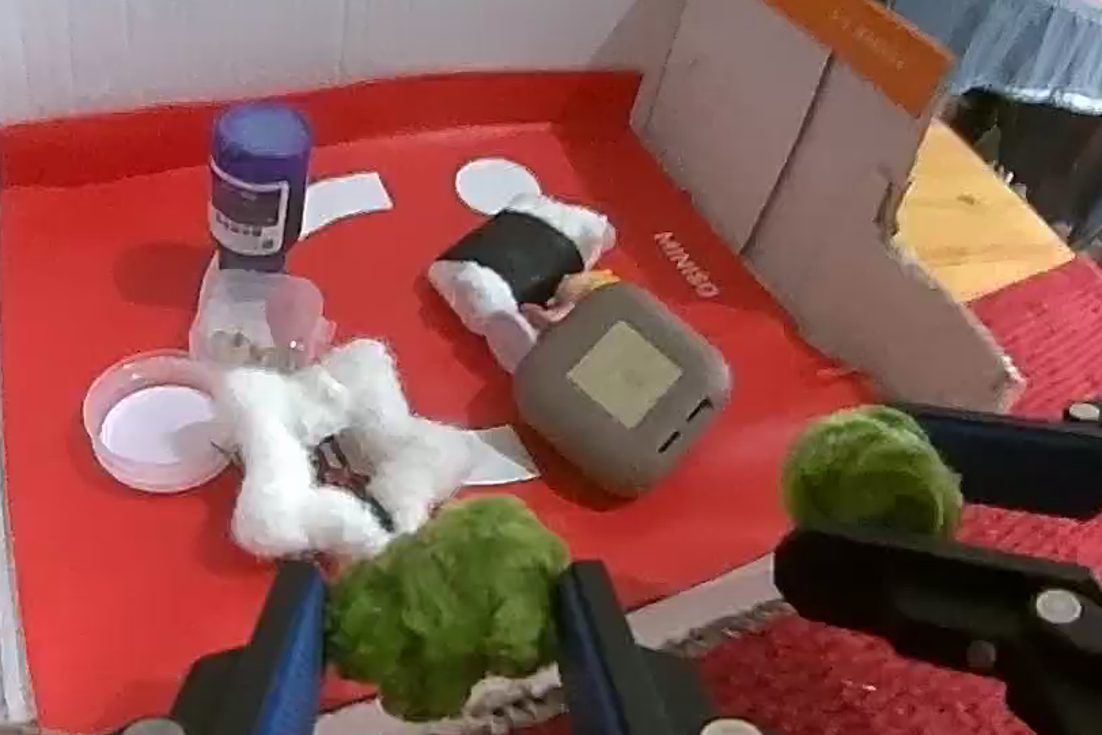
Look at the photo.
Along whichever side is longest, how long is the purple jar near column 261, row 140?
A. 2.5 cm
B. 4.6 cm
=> B.
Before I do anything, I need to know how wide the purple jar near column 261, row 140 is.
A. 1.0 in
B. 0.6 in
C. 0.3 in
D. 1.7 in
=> A.
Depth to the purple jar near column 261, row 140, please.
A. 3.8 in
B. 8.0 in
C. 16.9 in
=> B.
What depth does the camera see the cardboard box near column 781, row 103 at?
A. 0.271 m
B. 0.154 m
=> A.
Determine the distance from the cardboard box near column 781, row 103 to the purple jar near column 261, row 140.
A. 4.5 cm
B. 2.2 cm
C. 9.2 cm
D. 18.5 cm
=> D.
